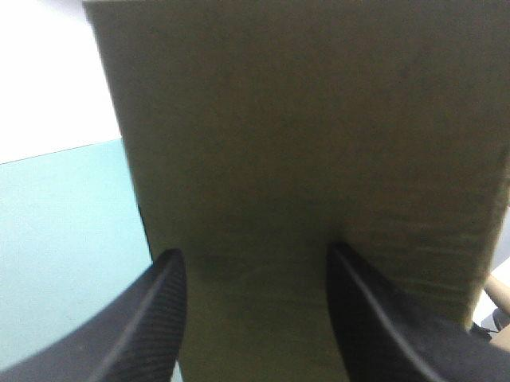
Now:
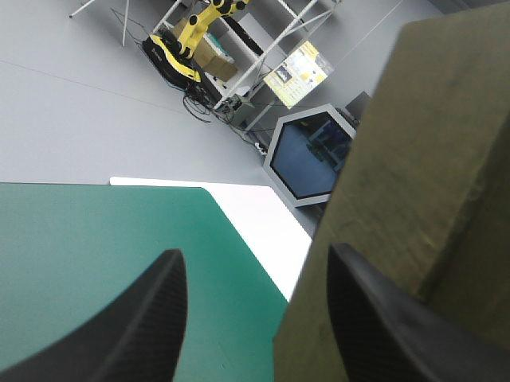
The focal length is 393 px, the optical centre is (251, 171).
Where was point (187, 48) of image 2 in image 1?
out of view
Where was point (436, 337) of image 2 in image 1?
on the gripper
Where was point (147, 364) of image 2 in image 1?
on the gripper
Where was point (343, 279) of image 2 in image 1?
on the gripper
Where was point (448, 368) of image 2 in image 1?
on the gripper
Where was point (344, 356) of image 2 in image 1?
on the gripper
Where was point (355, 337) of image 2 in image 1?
on the gripper
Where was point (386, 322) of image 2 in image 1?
on the gripper
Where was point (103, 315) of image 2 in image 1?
on the gripper
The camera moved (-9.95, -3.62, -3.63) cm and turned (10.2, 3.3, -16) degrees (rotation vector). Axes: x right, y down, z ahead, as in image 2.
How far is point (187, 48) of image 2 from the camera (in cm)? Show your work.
Same point in image 1: out of view, so can't triangulate
Depth by eye: about 502.4 cm
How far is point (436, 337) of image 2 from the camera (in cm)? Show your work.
Same point in image 1: it moves with the camera, so can't triangulate
Depth by eye: about 7.0 cm
